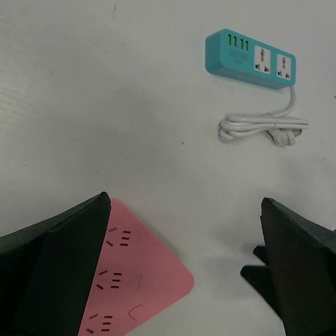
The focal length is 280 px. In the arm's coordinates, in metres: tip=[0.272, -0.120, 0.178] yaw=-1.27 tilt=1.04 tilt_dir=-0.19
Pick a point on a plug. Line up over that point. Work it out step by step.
Plug: pixel (284, 136)
Spot straight below the gripper: (87, 184)
Error right in the picture ≈ 0.289 m
Error up in the picture ≈ 0.067 m
Picture right, in the arm's axes = (cos(yaw), sin(yaw)) = (cos(-1.27), sin(-1.27)) = (0.296, -0.955)
Picture up, in the arm's axes = (-sin(yaw), cos(yaw)) = (0.955, 0.296)
Move = error right × picture right + error up × picture up = 0.289 × (0.296, -0.955) + 0.067 × (0.955, 0.296) = (0.150, -0.256) m
Target = tip + move = (0.272, -0.120) + (0.150, -0.256) = (0.422, -0.376) m
Length of the move = √(0.150² + (-0.256)²) = 0.297 m
Lined up before moving (within 0.02 m)? 0.297 ≥ 0.02, so no
